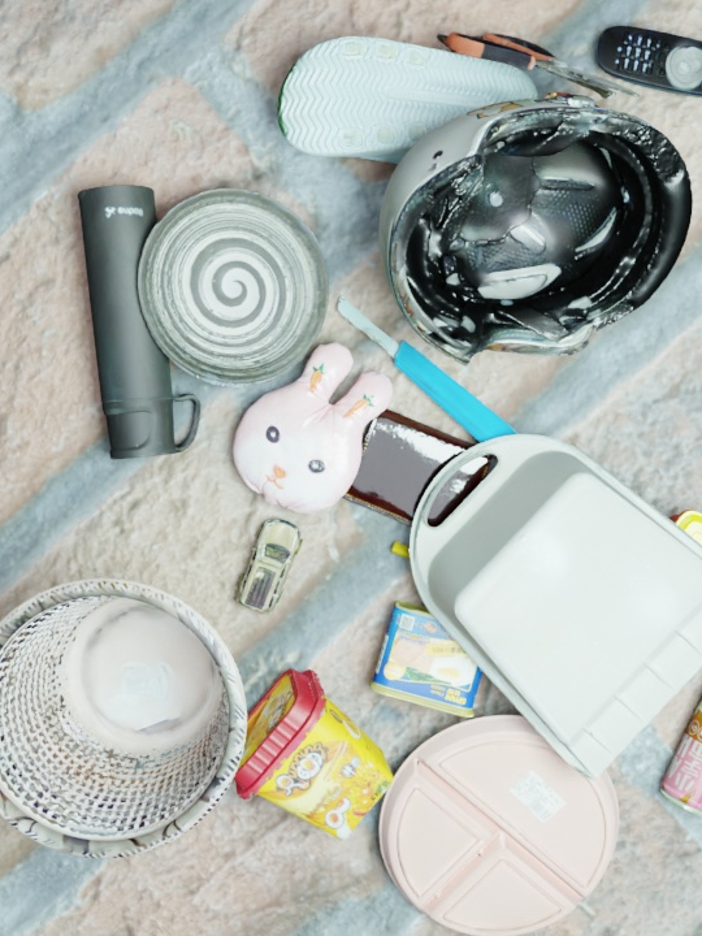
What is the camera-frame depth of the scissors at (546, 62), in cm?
102.6
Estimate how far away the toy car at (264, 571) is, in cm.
112.0
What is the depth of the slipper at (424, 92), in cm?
108.7
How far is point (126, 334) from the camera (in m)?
1.062
